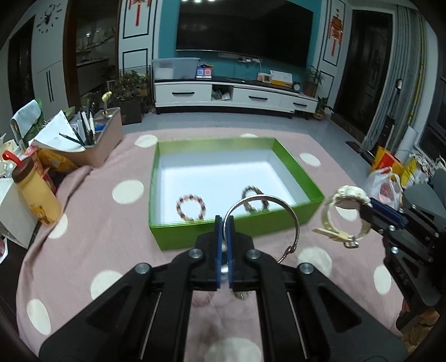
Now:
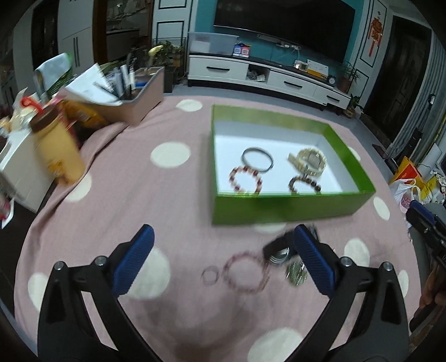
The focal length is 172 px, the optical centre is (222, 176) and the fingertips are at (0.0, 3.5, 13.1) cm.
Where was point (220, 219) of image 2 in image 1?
[165, 246]
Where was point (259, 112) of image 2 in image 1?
[203, 140]
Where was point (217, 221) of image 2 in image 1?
[163, 247]
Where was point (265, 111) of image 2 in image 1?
[210, 139]
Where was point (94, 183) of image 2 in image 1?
[69, 221]
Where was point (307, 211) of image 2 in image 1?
[254, 229]
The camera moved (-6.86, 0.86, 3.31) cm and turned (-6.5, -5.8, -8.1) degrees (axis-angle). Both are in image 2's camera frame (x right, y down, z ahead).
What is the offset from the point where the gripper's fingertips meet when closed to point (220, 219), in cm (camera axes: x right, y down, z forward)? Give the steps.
Same point in image 1: (165, 246)
Lens distortion: too large to triangulate
Depth by eye ≈ 20.8 cm
Right of the camera ≈ -0.3 cm
Down from the camera ≈ 5.4 cm
From the fingertips = (right, down, depth) - fingertips = (-0.3, 5.4, 20.8) - (0.0, 3.5, 13.1) = (-0.3, 1.9, 7.7) cm
Between the fingers? no
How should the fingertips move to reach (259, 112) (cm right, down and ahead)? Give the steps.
Same point in image 1: (203, 140)
Lens distortion: too large to triangulate
Depth by eye ≈ 31.5 cm
Right of the camera ≈ 7.2 cm
Down from the camera ≈ -12.7 cm
From the fingertips = (right, down, depth) - fingertips = (7.2, -12.7, 31.5) - (0.0, 3.5, 13.1) = (7.2, -16.2, 18.4) cm
Between the fingers? no
